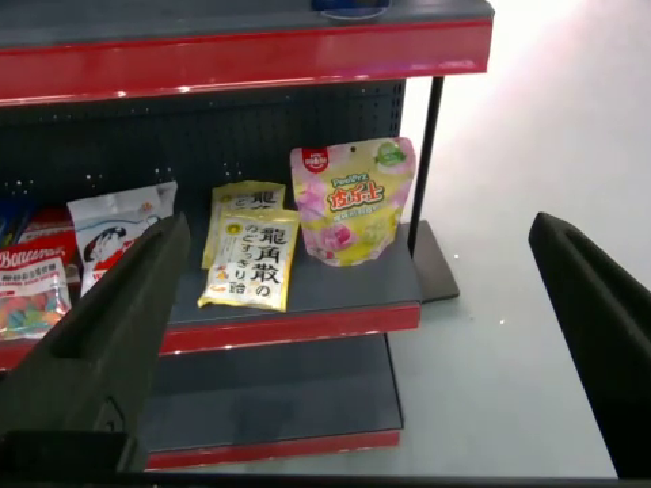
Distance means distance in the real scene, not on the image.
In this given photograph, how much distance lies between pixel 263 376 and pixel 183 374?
18.6cm

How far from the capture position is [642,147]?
1.70m

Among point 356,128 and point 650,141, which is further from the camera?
point 650,141

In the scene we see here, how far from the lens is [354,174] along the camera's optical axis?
2.014 ft

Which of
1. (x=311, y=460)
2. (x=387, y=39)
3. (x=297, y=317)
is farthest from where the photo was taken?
(x=311, y=460)

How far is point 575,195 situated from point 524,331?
620mm

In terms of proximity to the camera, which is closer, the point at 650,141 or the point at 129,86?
the point at 129,86

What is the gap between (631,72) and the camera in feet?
6.39

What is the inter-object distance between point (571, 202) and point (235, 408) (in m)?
1.29

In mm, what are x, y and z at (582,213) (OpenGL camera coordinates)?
(871, 103, -1506)

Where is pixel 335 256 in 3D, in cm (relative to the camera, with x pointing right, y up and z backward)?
(1.7, -2.2, -70.8)

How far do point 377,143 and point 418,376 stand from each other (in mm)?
726

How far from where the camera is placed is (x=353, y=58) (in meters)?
0.34

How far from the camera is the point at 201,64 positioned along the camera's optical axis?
0.34 m

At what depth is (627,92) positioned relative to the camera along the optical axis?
6.125 ft

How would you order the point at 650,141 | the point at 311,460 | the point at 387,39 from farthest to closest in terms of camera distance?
the point at 650,141 → the point at 311,460 → the point at 387,39

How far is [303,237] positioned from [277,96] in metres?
0.24

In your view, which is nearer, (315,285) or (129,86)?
(129,86)

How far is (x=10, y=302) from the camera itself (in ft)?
2.19

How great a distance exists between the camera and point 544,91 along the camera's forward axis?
6.084 feet

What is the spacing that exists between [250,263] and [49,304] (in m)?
0.30

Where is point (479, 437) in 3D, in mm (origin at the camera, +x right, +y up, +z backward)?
(361, -454, -1040)

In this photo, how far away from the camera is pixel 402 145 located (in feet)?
1.99
